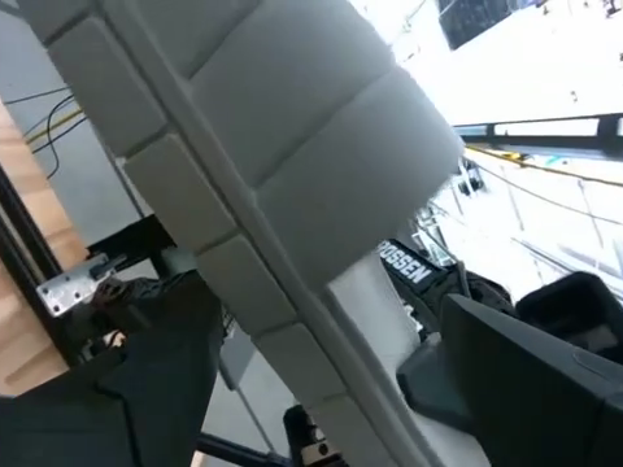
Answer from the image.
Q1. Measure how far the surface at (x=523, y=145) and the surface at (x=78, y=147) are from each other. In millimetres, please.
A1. approximately 2592 millimetres

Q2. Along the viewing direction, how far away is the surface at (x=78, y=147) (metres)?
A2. approximately 2.397 metres

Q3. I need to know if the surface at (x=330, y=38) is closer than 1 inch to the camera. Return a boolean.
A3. false

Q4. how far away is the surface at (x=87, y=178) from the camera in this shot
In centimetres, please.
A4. approximately 235.3 centimetres

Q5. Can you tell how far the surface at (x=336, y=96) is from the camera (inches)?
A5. approximately 3.3 inches

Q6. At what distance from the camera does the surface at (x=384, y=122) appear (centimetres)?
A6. approximately 8.5 centimetres

